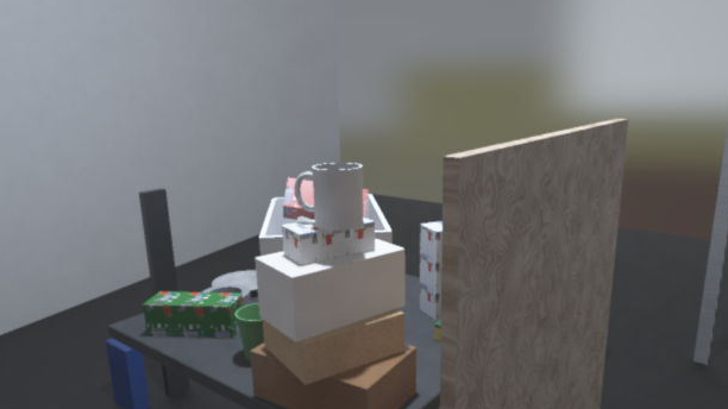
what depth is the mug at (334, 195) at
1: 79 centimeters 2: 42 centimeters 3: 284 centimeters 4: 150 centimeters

1

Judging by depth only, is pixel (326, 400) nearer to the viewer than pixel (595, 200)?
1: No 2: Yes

2

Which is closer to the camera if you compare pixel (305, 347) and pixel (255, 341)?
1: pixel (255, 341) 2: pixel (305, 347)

2

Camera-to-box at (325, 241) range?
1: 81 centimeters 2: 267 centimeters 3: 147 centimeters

1

